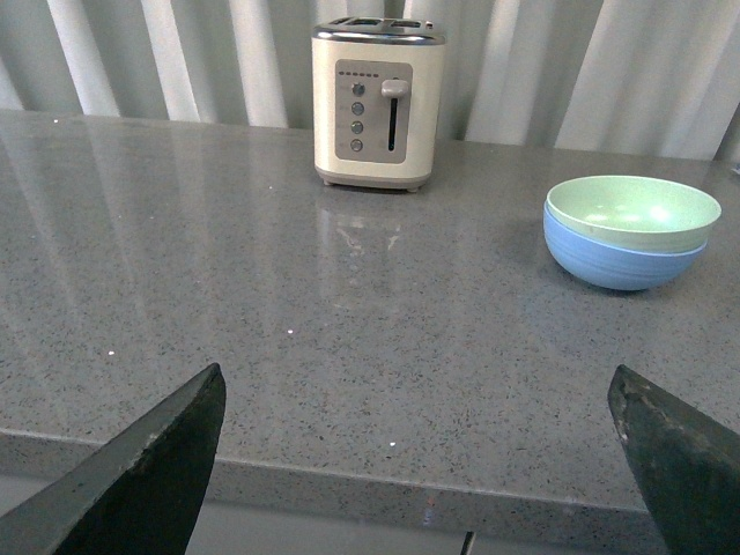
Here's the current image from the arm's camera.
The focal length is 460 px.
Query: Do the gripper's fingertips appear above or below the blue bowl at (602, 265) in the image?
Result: The gripper's fingertips appear below the blue bowl at (602, 265) in the image.
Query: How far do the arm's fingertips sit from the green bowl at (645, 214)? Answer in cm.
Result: That's about 43.3 cm.
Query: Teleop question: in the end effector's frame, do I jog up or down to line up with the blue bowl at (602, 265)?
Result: It's down in the gripper's frame.
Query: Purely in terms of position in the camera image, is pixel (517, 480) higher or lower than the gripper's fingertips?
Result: In the camera image, pixel (517, 480) appears lower than the gripper's fingertips.
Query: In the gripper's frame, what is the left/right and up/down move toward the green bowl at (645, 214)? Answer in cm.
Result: You'd move 25.7 cm right and 9.2 cm down.
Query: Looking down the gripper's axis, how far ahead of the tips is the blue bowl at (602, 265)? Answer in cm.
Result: Estimated 25.2 cm.
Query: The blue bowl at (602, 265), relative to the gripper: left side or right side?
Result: Right.
